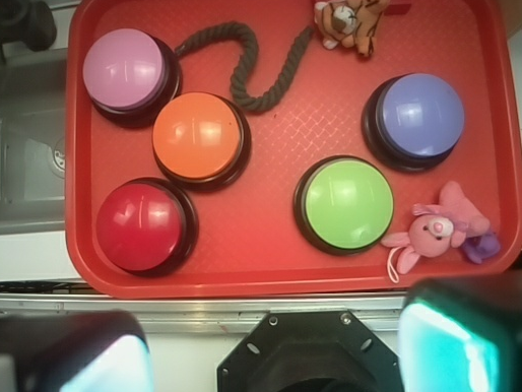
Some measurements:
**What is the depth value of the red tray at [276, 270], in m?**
0.294 meters.

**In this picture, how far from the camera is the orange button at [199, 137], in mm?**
273 millimeters.

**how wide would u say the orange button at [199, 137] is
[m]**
0.081 meters.

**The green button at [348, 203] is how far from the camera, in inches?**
10.6 inches.

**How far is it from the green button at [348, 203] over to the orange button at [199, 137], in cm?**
13.2 centimeters.

